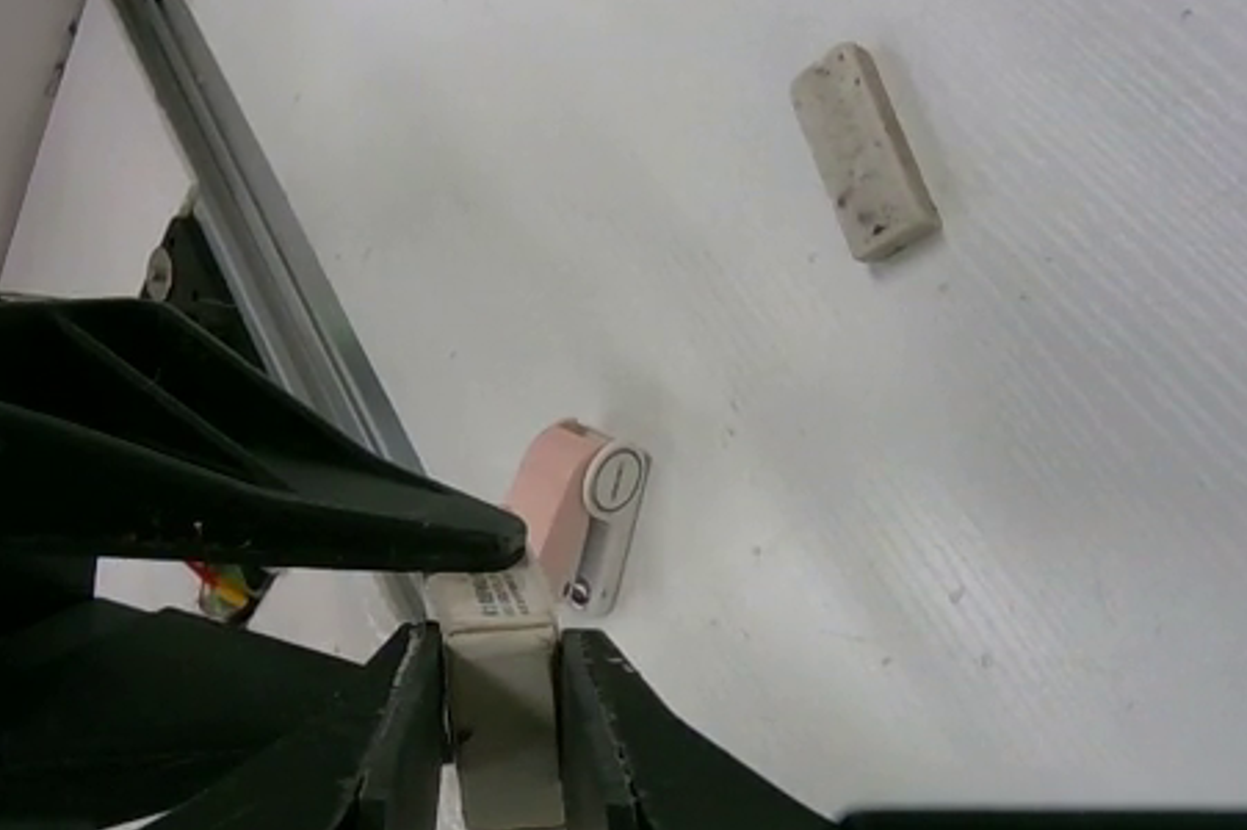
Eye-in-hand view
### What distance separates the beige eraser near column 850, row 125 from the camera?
27.5 centimeters.

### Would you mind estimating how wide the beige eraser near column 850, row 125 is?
2.2 centimeters.

